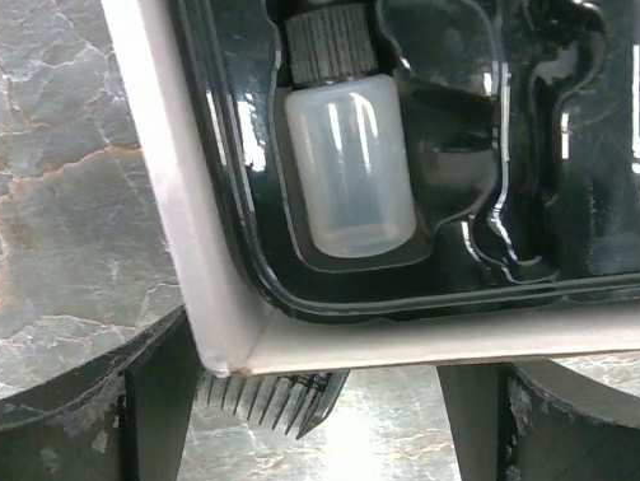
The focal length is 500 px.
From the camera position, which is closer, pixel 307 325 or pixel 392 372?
pixel 307 325

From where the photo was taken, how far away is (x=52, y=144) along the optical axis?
150 millimetres

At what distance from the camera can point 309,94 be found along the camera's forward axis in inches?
3.30

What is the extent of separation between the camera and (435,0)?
3.03 inches

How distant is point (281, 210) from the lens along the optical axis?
9.0 centimetres

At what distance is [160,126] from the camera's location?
0.264 feet

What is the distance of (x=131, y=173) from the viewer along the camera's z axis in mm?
150

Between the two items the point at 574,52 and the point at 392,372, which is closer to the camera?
the point at 574,52

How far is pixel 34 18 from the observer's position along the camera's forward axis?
138mm

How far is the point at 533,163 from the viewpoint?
84mm

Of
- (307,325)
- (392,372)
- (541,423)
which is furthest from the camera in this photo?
(392,372)

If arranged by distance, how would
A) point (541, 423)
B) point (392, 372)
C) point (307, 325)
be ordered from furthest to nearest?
point (392, 372) > point (307, 325) > point (541, 423)

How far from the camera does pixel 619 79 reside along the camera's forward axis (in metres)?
0.08

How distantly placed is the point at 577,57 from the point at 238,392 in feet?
0.47

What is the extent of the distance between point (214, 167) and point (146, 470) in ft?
0.20

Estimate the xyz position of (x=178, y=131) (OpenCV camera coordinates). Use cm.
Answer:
(-2.3, -1.8, 8.1)

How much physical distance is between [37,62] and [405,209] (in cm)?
11.8

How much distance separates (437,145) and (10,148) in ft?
0.44

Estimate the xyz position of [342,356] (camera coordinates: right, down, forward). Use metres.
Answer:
(0.004, 0.022, 0.093)

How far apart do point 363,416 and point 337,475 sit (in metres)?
0.03

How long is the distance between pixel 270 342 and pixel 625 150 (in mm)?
72

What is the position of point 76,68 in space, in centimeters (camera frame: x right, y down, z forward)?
(-6.9, -4.9, 14.2)
